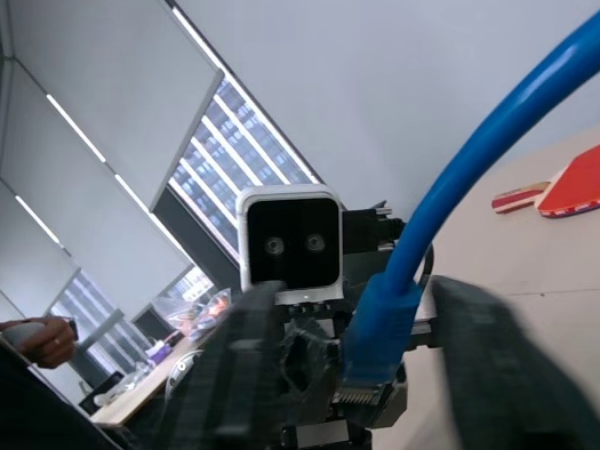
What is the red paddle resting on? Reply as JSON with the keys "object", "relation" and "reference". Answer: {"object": "red paddle", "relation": "on", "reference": "pale flat surface"}
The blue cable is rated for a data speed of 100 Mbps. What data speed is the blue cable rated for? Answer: 100 Mbps
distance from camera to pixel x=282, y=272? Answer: About 0.205 m
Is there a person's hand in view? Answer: Yes, part of a hand can be seen at the left edge.
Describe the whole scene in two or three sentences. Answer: A tilted view of a room shows dark gripper fingers in front, with a blue cable ending in a clear-tipped connector between them. Behind it is a white-framed device with a black face, and a red paddle lies on a pale surface to the right. Windows with blinds and a table with plastic bags are in the background on the left.
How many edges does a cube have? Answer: A cube has twelve edges.
